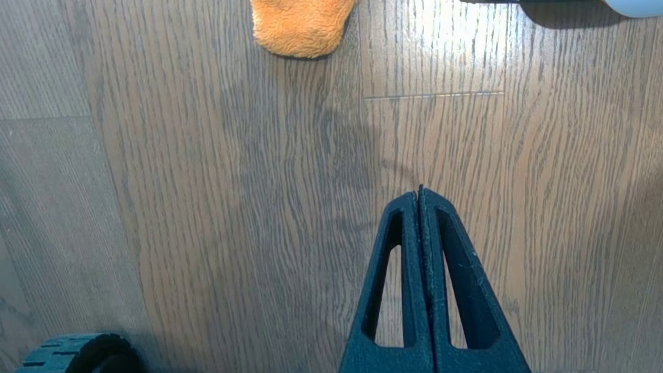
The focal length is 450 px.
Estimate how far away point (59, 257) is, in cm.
46.6
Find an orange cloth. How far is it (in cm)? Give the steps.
Position in the image: (301, 1)
Edge pixels: (253, 15), (348, 15)
Size in pixels = 348 - 253 = 95 px
Physical size ≈ 7.9 cm
Depth = focal length · physical size / size in pixels = 450 · 7.9 / 95 = 37.4 cm
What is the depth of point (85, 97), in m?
0.408
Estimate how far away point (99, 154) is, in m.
0.427
